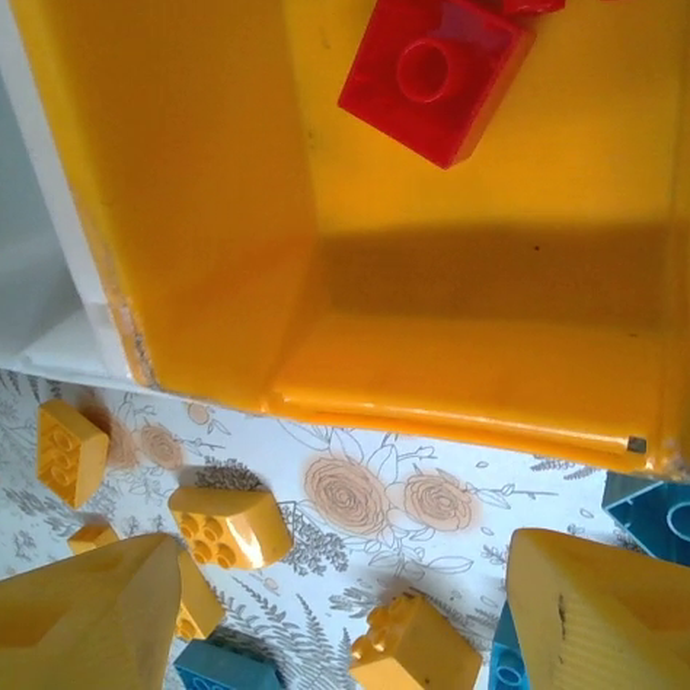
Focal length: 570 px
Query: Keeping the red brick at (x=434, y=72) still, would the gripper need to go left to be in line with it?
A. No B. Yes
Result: A. No
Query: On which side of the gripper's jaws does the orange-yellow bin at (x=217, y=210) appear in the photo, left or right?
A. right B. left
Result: B. left
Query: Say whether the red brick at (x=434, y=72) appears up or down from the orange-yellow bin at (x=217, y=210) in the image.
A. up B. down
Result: A. up
